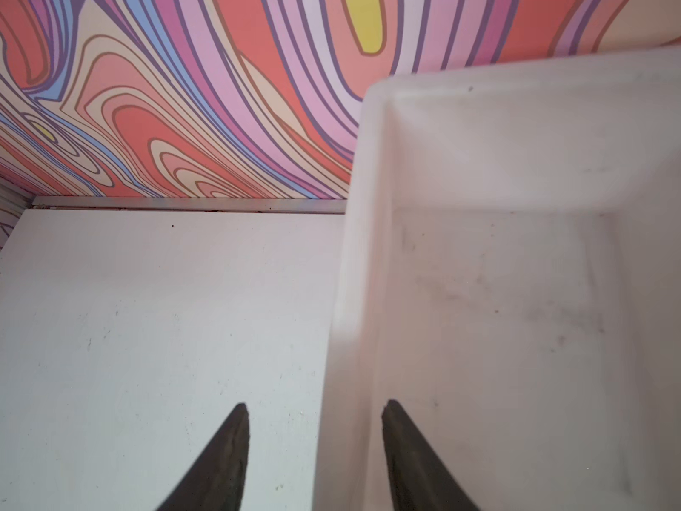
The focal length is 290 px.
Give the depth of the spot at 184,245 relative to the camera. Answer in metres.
0.423 metres
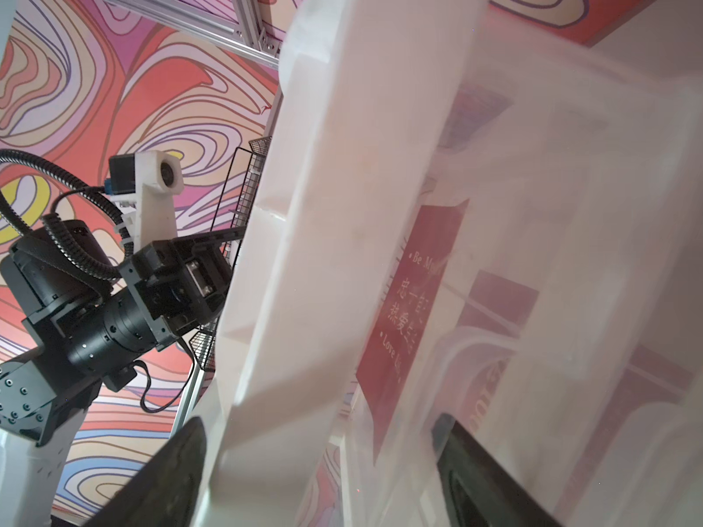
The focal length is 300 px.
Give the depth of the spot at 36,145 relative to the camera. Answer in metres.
0.534 metres
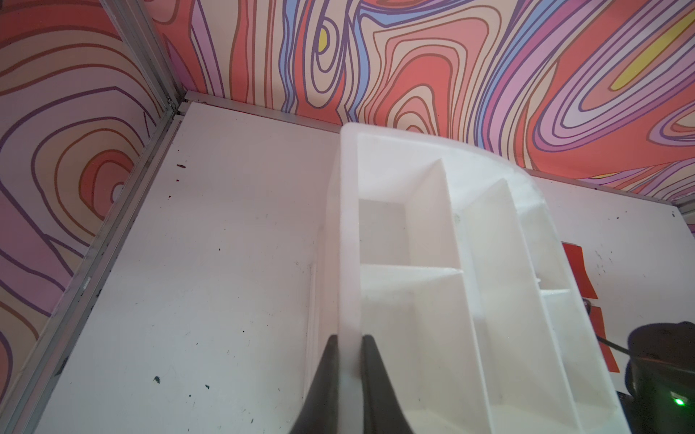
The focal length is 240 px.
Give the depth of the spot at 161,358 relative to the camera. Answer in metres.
0.282 metres
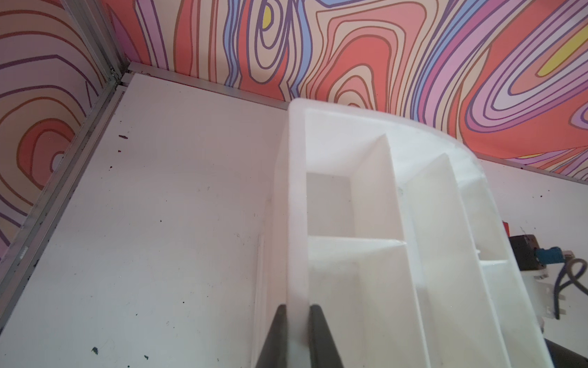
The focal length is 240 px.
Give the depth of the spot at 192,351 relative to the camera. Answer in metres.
0.285 metres
